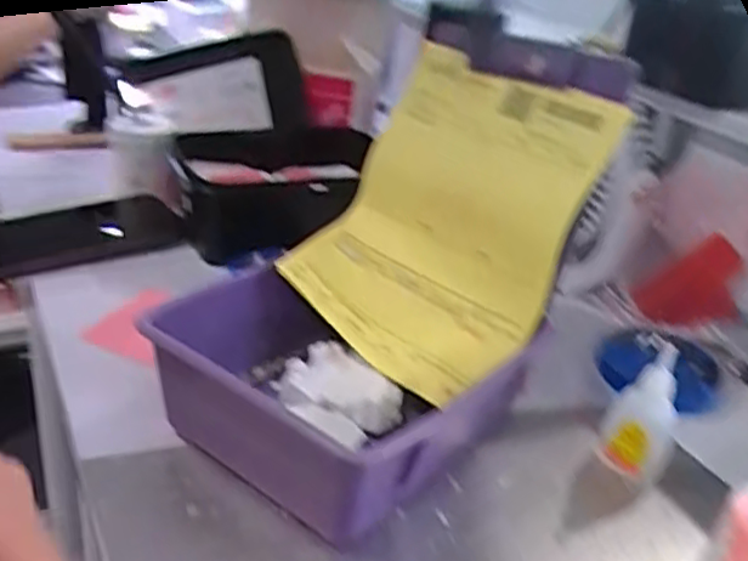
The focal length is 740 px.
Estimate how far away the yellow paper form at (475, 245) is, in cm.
43.0
